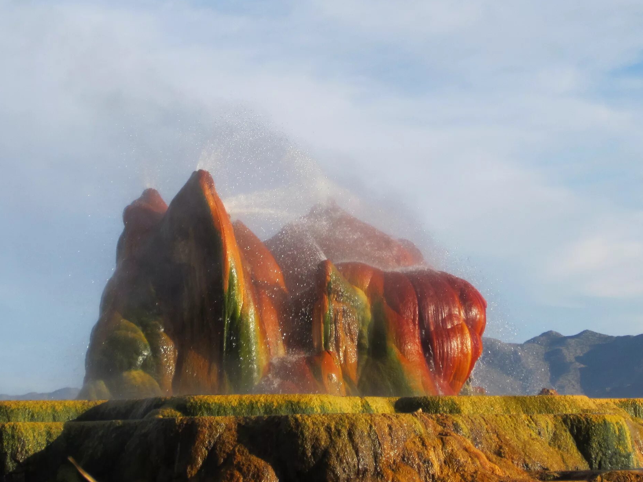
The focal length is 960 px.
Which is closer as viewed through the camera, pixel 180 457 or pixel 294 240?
pixel 180 457

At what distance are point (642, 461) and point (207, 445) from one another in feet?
24.2

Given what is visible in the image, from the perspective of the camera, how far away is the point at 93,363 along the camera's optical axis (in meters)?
19.0

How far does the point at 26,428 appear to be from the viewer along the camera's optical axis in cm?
1262

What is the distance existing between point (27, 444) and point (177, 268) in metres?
7.32

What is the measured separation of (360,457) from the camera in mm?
10886

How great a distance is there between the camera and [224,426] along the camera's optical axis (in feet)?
37.0

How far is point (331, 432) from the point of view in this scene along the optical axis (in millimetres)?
10961

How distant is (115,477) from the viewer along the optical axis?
11.8m

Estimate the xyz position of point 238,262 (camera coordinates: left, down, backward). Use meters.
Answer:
(1.65, 0.43, -19.22)

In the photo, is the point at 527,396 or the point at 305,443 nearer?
the point at 305,443

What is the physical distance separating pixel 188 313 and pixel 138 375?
153 centimetres

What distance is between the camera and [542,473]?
12.2 meters

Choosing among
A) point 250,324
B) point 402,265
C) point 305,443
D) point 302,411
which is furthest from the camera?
point 402,265

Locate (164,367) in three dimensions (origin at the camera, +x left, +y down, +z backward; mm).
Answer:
(3079, 2476, -18915)

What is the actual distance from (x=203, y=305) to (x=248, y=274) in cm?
137

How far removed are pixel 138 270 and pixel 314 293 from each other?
3.72 m

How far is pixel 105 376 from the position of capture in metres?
18.7

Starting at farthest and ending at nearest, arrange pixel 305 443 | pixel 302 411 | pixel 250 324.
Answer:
pixel 250 324 > pixel 302 411 > pixel 305 443

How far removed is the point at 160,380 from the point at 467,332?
7.47m

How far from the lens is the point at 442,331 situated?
21.7 meters

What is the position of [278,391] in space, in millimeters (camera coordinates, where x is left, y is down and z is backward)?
(814, 2841, -18270)

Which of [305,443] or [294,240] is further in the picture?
[294,240]
